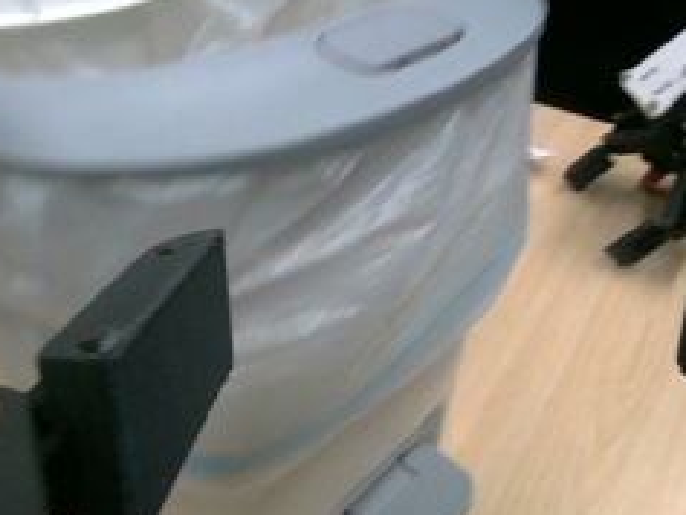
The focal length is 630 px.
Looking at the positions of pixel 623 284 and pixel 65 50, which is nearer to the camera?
pixel 65 50

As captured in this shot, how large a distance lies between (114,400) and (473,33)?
134 millimetres

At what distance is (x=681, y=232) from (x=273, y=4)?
31.2cm

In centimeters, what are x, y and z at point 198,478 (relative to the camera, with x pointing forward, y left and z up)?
(18.5, 4.0, -6.2)

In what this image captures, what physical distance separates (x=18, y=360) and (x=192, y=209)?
88mm

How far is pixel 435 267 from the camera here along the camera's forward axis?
0.175 metres

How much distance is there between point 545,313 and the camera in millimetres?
419

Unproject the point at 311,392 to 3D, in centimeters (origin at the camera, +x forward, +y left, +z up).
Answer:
(17.2, 0.8, -3.6)

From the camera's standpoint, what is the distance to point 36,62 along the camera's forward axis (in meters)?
0.243

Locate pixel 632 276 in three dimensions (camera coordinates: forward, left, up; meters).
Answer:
(0.441, -0.211, -0.014)

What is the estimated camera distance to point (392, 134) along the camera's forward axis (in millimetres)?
142

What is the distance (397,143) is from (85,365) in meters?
0.094

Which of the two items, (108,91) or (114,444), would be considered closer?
(114,444)

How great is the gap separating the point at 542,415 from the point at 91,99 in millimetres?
308

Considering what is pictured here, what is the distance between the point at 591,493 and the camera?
1.058 feet

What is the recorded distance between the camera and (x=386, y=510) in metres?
0.291

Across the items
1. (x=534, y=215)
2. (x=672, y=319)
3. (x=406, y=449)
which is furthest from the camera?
(x=534, y=215)

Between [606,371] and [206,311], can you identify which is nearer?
[206,311]

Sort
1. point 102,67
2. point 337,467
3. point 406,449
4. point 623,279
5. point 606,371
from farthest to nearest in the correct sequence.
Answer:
point 623,279 > point 606,371 > point 406,449 > point 102,67 > point 337,467

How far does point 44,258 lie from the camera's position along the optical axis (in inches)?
5.36

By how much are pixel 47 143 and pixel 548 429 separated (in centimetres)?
30.9

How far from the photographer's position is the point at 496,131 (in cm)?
17.0

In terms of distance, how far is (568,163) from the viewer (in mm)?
553
